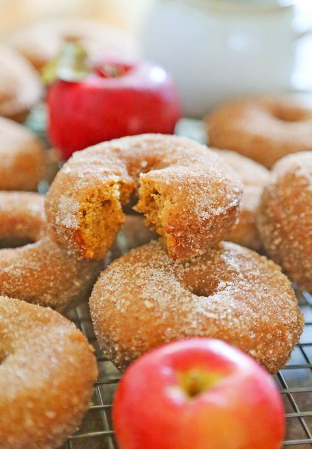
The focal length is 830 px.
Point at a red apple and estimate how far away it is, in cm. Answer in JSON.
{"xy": [197, 400], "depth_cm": 26.3}
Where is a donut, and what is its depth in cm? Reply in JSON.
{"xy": [196, 303], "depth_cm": 31.4}
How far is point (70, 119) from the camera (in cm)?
43.4
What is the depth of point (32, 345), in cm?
30.2
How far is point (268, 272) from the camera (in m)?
0.34
